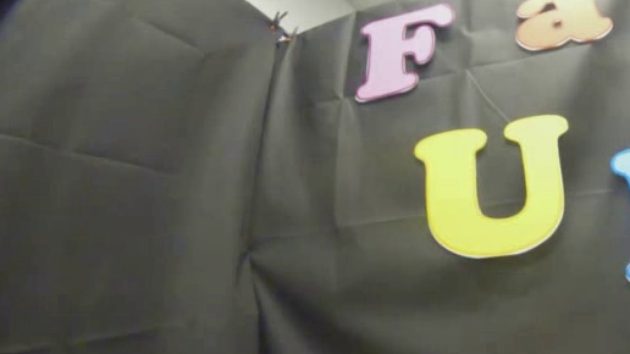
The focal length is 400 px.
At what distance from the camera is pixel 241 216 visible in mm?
1114

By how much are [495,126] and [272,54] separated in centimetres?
94.9

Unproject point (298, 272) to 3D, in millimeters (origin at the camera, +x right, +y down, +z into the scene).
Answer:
(-52, 275, 1005)

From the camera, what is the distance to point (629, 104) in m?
0.65

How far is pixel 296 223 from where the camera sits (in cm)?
106.3

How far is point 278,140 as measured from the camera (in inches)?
47.82

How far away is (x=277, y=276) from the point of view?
1041 millimetres

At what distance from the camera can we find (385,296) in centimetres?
84.2

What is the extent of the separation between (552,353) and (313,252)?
25.24 inches

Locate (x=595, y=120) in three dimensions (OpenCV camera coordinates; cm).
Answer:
(58.6, -17.2, 68.8)

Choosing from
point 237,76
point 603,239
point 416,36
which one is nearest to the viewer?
point 603,239

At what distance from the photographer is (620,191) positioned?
60.1 centimetres

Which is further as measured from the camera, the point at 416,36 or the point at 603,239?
the point at 416,36

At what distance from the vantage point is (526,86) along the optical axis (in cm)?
82.2

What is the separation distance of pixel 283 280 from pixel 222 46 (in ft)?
2.87

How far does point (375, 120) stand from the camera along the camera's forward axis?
1044 mm

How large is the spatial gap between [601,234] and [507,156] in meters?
0.29

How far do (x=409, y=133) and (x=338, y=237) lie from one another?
13.41 inches

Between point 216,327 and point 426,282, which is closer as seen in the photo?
point 426,282

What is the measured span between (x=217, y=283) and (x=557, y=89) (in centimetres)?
99.7

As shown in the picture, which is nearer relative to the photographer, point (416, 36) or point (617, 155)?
point (617, 155)

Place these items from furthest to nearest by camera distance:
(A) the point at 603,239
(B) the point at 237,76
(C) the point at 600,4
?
(B) the point at 237,76 > (C) the point at 600,4 > (A) the point at 603,239

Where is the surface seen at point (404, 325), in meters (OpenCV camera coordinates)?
(0.184, 0.371, 0.791)
